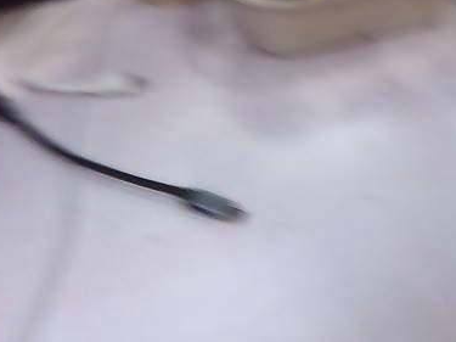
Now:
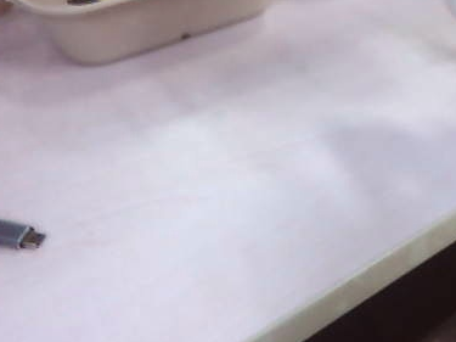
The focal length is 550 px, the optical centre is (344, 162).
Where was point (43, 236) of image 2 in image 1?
[241, 212]
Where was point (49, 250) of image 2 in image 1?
[245, 227]
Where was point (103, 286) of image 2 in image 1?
[291, 271]
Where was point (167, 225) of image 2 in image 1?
[348, 223]
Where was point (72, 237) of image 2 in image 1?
[262, 219]
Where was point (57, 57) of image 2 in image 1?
[249, 46]
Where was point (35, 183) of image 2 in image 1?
[230, 162]
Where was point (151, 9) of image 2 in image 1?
[343, 10]
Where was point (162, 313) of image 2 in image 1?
[344, 308]
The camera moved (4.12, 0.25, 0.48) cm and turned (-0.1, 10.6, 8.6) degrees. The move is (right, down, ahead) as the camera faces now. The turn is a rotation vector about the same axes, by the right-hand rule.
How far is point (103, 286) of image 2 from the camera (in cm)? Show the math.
Match in image 1: (291, 271)
Lens distortion: small
With the camera's turn undone = (291, 271) rotated by (0.1, -10.6, -8.6) degrees = (203, 288)
Shift in x = 203 − 103 = 100 px
Pixels from centre = 203 − 344 = -141 px
Depth = (focal length × move right − pixels from centre × move ahead) ÷ shift = (550 × 4.12 − (-141) × 0.48) ÷ 100 = (2266 − (-67.68)) ÷ 100 = 2333.68 ÷ 100 = 23.3 cm
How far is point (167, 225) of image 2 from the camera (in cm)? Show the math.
Match in image 1: (348, 223)
Lens distortion: small
With the camera's turn undone = (348, 223) rotated by (0.1, -10.6, -8.6) degrees = (255, 229)
Shift in x = 255 − 167 = 88 px
Pixels from centre = 255 − 344 = -89 px
Depth = (focal length × move right − pixels from centre × move ahead) ÷ shift = (550 × 4.12 − (-89) × 0.48) ÷ 88 = (2266 − (-42.72)) ÷ 88 = 2308.72 ÷ 88 = 26.2 cm
